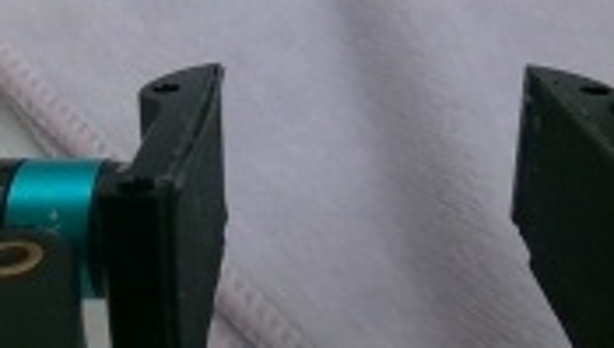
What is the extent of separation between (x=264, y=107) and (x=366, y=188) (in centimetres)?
2.8

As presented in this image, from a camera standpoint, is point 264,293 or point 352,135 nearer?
point 264,293

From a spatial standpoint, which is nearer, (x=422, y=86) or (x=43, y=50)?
(x=43, y=50)

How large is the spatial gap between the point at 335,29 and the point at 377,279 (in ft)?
0.23

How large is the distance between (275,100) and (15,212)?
0.09 metres

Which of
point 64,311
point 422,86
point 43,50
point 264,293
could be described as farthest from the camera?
point 422,86

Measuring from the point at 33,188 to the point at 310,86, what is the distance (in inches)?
3.75

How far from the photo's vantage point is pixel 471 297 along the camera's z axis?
133mm

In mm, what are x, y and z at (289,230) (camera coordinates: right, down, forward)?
(-3, 10, 135)

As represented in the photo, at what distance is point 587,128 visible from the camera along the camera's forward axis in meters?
0.09

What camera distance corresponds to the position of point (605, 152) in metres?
0.08

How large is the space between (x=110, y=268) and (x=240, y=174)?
0.07 meters

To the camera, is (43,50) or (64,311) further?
(43,50)

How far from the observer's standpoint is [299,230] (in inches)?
5.35

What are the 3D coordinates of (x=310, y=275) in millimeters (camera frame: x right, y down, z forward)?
(1, 16, 128)

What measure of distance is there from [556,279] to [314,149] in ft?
0.23

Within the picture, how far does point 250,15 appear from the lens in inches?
6.84

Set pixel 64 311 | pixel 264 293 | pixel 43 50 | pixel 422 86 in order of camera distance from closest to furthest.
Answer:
pixel 64 311, pixel 264 293, pixel 43 50, pixel 422 86

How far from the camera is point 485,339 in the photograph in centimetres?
12.6

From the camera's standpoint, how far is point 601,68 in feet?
0.66

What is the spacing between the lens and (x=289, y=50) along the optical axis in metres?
0.17

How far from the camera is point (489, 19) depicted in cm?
20.1

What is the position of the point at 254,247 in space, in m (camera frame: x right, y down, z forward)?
(-0.009, 0.012, 0.128)
